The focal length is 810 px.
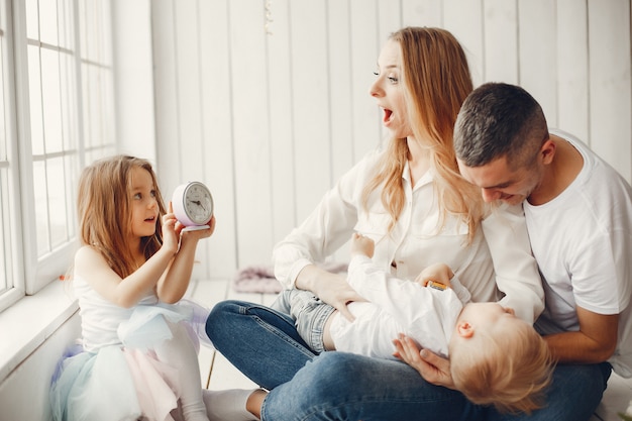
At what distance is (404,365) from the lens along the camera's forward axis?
184 centimetres

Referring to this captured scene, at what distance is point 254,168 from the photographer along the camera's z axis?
392 cm

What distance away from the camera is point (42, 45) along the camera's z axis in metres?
2.53

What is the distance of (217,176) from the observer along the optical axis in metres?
3.92

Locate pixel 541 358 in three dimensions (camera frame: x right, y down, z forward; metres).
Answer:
(0.48, 0.32, 1.72)

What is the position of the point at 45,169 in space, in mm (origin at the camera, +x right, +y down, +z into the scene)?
(-859, -132, 2566)

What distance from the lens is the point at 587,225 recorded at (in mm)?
1827

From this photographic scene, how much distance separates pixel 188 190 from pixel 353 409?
27.1 inches

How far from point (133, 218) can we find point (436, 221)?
0.79 metres

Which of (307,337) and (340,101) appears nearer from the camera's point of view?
(307,337)

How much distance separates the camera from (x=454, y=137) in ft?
5.84

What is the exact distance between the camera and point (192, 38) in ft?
12.5

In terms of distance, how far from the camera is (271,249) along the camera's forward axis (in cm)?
397

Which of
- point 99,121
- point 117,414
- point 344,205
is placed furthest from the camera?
point 99,121

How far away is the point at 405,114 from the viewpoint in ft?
7.02

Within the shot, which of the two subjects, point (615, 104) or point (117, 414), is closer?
point (117, 414)

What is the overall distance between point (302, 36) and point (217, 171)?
761 millimetres

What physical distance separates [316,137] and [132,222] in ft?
6.19

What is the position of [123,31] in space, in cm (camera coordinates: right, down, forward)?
(-88, -82, 370)

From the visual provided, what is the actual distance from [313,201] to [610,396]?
6.51ft

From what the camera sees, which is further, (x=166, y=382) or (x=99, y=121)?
(x=99, y=121)

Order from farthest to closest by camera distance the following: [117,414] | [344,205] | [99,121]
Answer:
[99,121]
[344,205]
[117,414]

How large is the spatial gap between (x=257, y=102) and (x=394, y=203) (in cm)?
185
